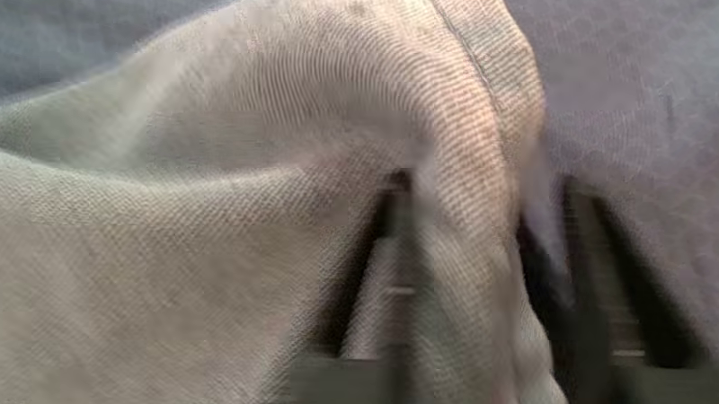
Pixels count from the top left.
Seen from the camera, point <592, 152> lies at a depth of 7 inches.
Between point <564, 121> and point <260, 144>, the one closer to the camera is point <260, 144>.
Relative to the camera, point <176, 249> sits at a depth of 6 inches.
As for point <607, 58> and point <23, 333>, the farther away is point <607, 58>.
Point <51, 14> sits 9 inches from the camera.
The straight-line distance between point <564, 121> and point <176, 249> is 5 inches.
